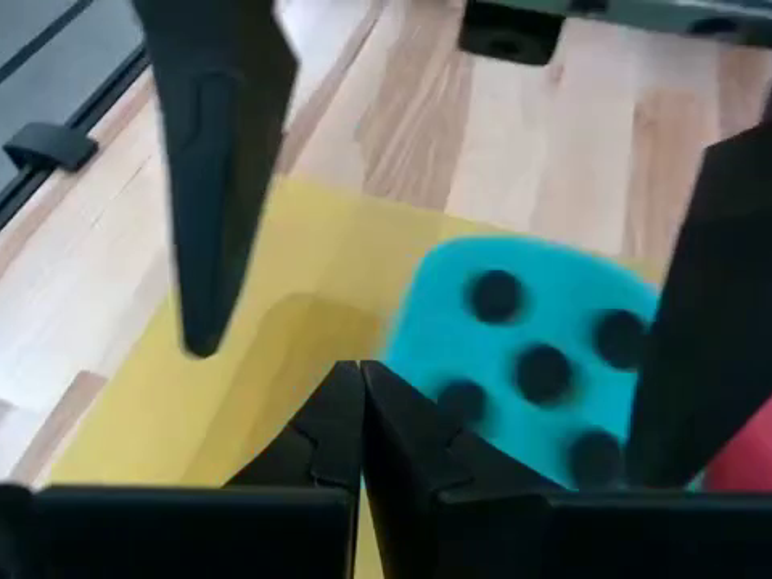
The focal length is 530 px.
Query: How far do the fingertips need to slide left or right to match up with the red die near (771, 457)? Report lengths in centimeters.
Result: 9.4 cm right
